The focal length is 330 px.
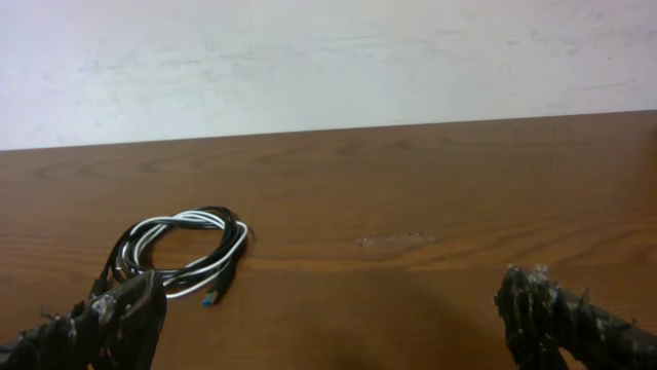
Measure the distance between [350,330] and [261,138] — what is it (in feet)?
1.366

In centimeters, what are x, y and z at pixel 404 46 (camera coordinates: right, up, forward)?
(12.9, 22.1, 53.7)

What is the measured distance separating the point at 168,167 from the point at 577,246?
1.821ft

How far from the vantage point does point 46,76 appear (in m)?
0.586

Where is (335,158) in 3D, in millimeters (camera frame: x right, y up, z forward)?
(15, 38, 519)

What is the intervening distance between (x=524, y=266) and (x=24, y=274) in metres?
0.512

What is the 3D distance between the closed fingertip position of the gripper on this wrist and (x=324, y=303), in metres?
0.212

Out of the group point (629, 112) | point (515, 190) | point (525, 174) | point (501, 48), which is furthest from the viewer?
point (629, 112)

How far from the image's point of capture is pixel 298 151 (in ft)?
1.806

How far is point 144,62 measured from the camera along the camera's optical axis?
0.566 metres

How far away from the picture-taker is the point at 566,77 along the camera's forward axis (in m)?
0.550

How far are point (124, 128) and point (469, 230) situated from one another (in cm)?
62.3

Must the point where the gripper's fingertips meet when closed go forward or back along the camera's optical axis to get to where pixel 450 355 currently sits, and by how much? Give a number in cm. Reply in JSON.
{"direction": "forward", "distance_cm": 15.1}

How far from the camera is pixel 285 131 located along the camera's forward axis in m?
0.619

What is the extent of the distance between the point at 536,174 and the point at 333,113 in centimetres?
33.0

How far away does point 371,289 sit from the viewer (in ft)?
0.994

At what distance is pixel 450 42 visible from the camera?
531 millimetres

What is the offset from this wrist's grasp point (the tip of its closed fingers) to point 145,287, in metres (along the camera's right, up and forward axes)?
(-0.046, 0.008, -0.009)

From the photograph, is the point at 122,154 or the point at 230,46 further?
the point at 122,154

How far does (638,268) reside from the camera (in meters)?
0.295

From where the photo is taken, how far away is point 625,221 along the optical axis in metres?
0.346

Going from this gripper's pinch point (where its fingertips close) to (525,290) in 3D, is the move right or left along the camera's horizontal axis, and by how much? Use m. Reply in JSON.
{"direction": "right", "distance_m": 0.050}

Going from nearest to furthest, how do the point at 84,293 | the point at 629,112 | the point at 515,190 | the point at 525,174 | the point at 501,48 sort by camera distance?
the point at 84,293 < the point at 515,190 < the point at 525,174 < the point at 501,48 < the point at 629,112

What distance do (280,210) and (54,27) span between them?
1.647ft

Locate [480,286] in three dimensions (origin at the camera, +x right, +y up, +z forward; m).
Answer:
(0.138, -0.091, 0.295)

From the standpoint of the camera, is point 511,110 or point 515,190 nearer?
point 515,190

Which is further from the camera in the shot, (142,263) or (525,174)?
(525,174)
